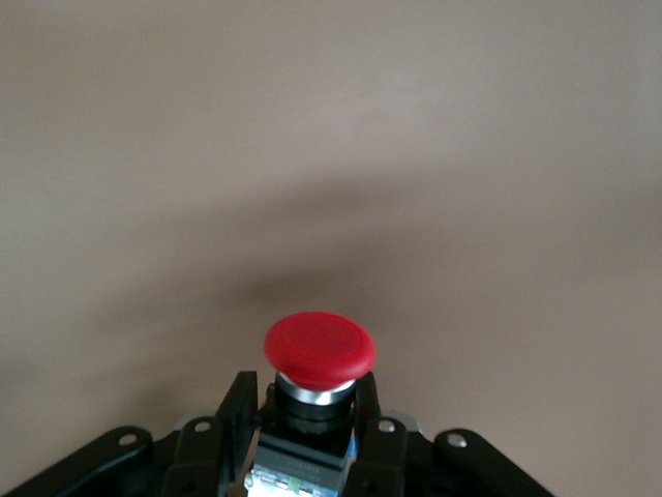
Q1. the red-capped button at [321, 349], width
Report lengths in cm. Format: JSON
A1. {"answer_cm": 3.9}

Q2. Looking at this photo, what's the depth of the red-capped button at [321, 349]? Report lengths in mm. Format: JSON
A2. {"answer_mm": 139}

